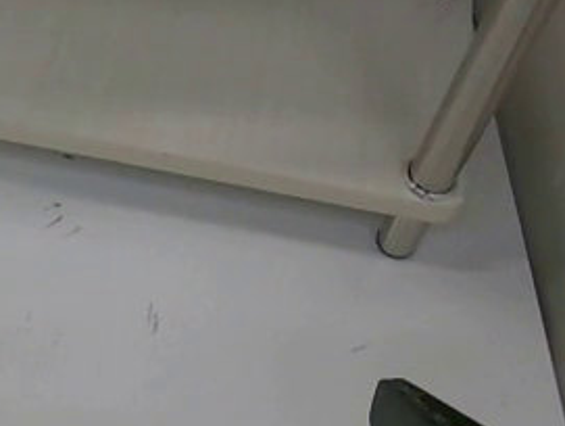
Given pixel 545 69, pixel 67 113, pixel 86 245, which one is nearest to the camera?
pixel 67 113

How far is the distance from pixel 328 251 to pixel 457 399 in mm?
116

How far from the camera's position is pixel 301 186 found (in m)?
0.458

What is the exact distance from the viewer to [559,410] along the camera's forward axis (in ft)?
1.580

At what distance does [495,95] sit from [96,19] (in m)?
0.242

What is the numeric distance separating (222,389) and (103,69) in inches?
7.76

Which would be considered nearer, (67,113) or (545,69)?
(67,113)

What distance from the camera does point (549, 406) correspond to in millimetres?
482

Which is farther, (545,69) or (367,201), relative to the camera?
(545,69)

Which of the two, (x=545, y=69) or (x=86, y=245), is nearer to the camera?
(x=86, y=245)

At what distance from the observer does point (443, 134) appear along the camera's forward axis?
1.403ft

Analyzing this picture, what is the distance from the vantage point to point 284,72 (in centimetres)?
49.8

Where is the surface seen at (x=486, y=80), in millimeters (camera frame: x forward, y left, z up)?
(391, -90, 59)

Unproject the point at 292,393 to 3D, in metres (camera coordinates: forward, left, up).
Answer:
(0.458, -0.005, -0.101)

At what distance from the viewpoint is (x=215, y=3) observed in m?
0.524

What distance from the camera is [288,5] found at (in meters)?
0.532

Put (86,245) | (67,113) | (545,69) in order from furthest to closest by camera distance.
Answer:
1. (545,69)
2. (86,245)
3. (67,113)

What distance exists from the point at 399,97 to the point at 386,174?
0.059 m

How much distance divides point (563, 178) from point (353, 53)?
0.158 metres

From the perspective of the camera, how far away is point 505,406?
1.561 ft

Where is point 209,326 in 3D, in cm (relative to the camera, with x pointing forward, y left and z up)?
(47.3, 4.3, -6.6)

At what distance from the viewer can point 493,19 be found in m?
0.368

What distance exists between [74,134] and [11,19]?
9.9cm
